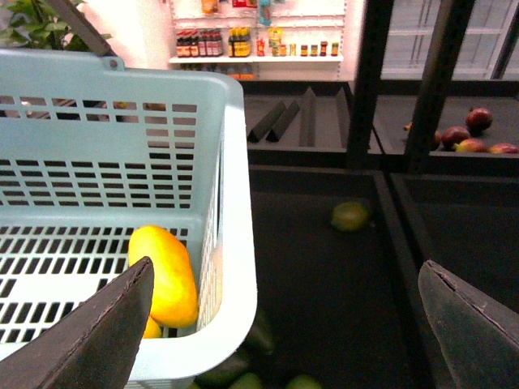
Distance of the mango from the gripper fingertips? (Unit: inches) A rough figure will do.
9 inches
